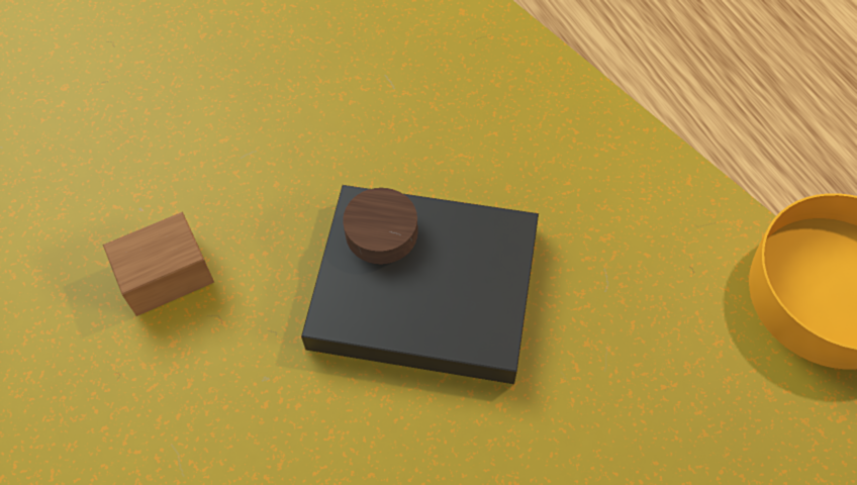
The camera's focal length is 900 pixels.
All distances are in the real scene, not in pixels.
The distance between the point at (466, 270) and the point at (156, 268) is 137 millimeters.
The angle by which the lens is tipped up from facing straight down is 30 degrees.
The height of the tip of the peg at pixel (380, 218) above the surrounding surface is 12 millimeters.
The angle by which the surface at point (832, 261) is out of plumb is 90 degrees.
